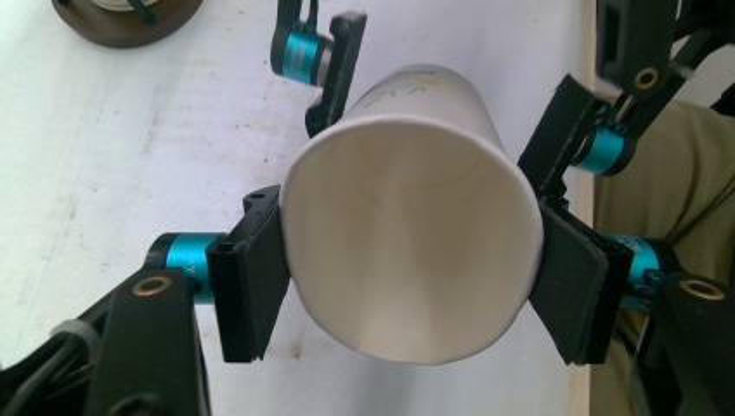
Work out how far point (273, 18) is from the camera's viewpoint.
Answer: Estimated at 25.4 cm.
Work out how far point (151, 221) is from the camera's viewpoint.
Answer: Estimated at 22.5 cm.
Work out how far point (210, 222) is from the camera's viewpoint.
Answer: Estimated at 22.2 cm.
